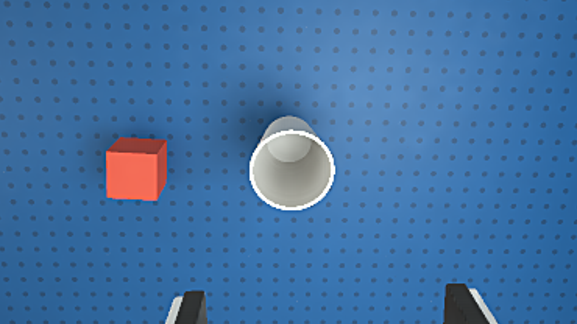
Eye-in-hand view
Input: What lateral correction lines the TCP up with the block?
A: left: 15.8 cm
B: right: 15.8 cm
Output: A: left: 15.8 cm
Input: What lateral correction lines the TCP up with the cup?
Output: Left: 0.7 cm
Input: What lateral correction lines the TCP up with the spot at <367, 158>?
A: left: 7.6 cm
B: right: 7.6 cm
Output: B: right: 7.6 cm
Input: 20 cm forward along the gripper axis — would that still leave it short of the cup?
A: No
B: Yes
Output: B: Yes
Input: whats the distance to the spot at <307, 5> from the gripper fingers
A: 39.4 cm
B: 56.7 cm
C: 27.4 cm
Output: A: 39.4 cm
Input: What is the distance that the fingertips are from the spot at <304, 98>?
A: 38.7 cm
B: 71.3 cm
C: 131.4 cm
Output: A: 38.7 cm
